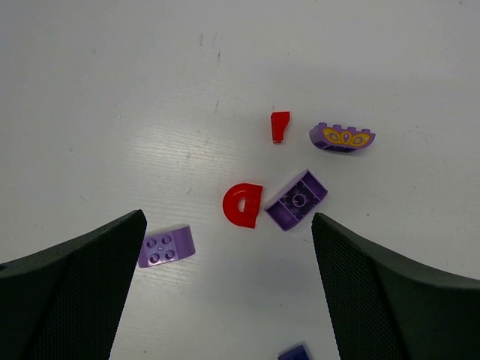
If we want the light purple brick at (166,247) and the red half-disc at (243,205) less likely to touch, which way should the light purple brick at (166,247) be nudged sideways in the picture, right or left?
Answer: Left
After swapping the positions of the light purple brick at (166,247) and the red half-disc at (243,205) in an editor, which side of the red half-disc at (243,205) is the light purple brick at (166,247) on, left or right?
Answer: Right
